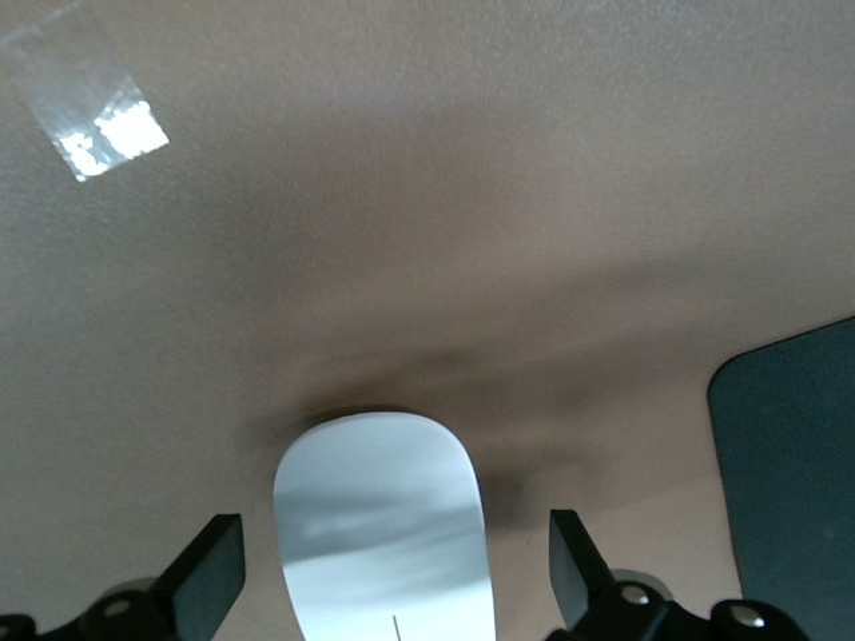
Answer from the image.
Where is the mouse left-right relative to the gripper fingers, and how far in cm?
0.4 centimeters left
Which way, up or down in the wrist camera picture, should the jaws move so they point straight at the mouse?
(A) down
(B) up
(B)
